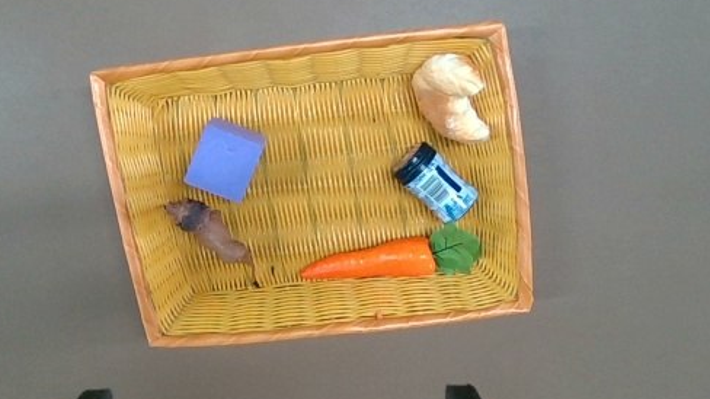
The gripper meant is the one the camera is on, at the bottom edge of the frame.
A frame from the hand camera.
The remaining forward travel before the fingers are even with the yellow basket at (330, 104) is 43.6 centimetres.
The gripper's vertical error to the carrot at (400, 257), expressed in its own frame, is 5.7 centimetres down.
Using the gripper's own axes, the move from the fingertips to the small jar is 11.7 centimetres to the right, 3.2 centimetres up and 39.4 centimetres forward.
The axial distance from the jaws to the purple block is 38.0 centimetres.
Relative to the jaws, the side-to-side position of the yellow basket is 2.7 centimetres to the right.
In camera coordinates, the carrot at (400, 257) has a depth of 58.1 centimetres.
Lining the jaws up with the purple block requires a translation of 6.9 centimetres to the left and 5.4 centimetres up.
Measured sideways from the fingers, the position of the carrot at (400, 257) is 9.9 centimetres to the right.
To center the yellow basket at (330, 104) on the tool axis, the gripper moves 2.7 centimetres to the right and 9.9 centimetres up.
